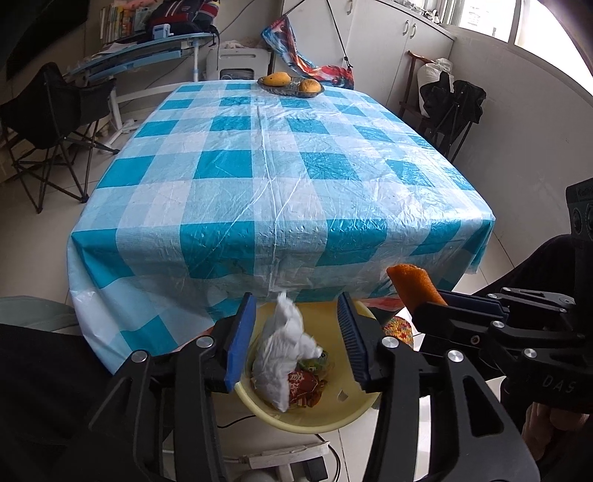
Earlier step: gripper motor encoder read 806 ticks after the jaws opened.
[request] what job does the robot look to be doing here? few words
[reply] Clearing trash into a bin
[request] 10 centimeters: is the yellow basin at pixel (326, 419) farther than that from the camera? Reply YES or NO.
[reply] YES
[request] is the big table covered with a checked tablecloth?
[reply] Yes, the big table has a checked cloth over it.
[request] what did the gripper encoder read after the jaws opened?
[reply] It read 806 ticks.
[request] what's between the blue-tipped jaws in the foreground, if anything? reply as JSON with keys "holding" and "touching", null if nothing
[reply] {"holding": null, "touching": null}
